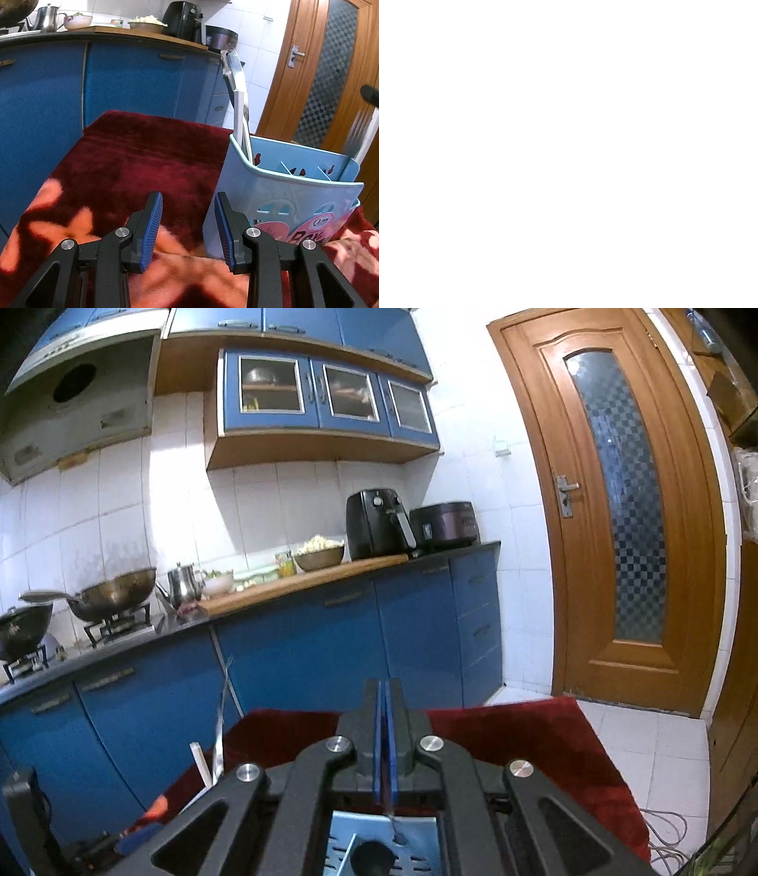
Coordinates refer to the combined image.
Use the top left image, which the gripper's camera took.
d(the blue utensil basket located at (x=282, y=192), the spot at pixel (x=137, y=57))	0.588 metres
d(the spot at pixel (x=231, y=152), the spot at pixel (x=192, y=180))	0.118 metres
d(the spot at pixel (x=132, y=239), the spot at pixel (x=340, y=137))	1.561 metres
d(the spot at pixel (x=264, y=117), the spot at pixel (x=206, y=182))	1.298 metres
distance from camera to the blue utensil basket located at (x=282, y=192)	0.121 metres
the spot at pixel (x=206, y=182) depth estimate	0.261 metres
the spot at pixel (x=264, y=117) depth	1.381 metres
